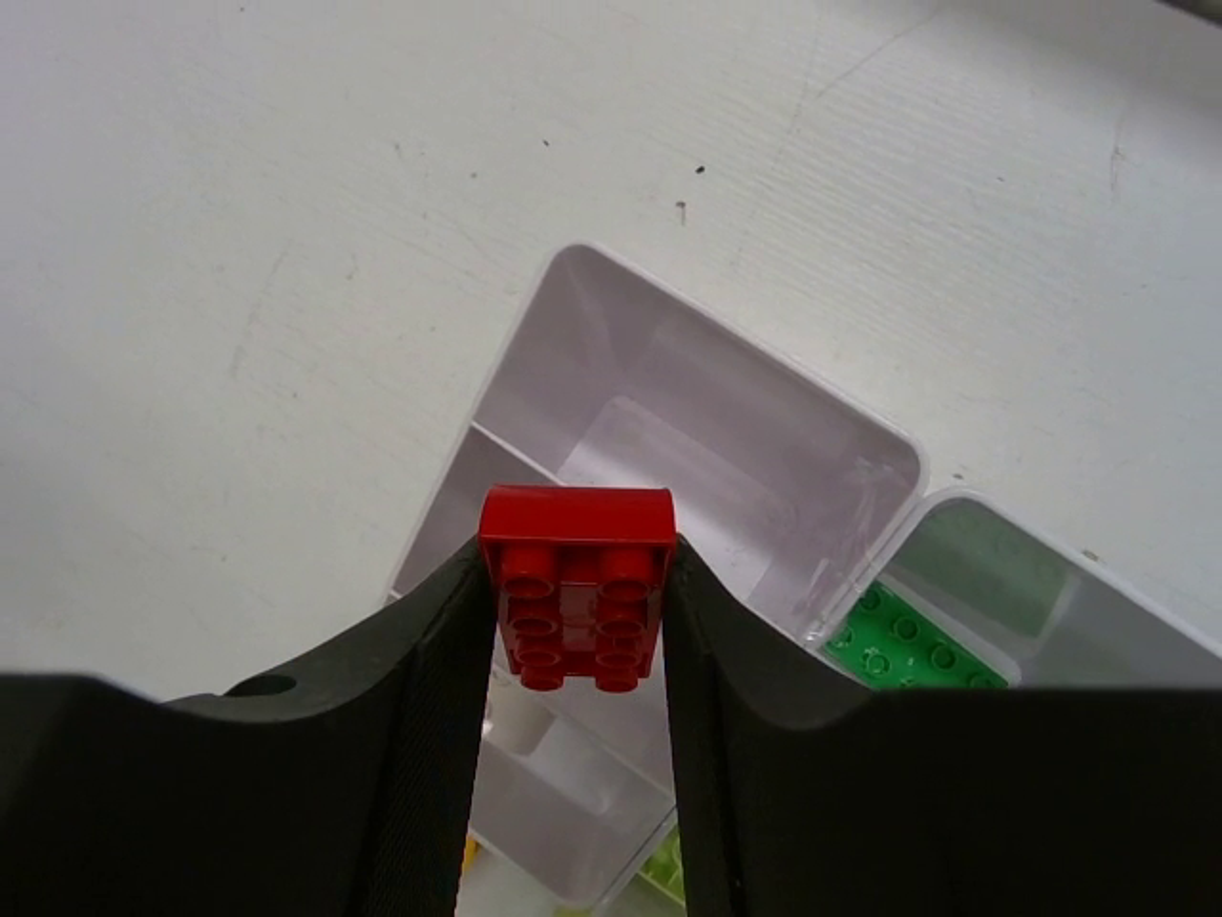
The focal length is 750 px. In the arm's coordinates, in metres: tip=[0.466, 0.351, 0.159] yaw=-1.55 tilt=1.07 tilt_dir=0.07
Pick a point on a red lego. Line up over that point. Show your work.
Red lego: pixel (579, 554)
Where the gripper would land: (579, 552)
Error right in the picture ~ 0.003 m
Error up in the picture ~ -0.002 m
Picture right, in the arm's axes = (cos(yaw), sin(yaw)) = (cos(-1.55), sin(-1.55)) = (0.021, -1.000)
Picture up, in the arm's axes = (-sin(yaw), cos(yaw)) = (1.000, 0.021)
Move = error right * picture right + error up * picture up = 0.003 * (0.021, -1.000) + (-0.002) * (1.000, 0.021) = (-0.002, -0.003) m
New position = tip + move = (0.466, 0.351) + (-0.002, -0.003) = (0.464, 0.348) m
Length of the move = sqrt((-0.002)**2 + (-0.003)**2) = 0.004 m
Lined up to begin with (within 0.02 m)? 0.004 < 0.02, so yes
